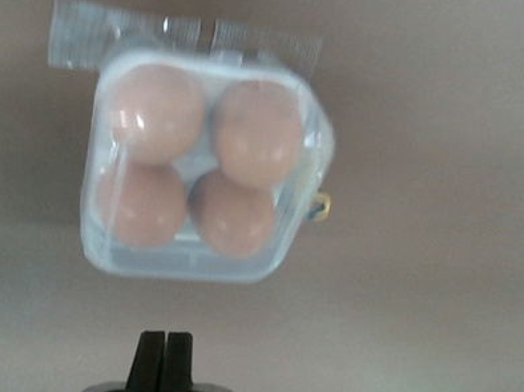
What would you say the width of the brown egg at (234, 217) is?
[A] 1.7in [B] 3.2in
A
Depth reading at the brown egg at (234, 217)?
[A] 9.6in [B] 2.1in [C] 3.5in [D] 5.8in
A
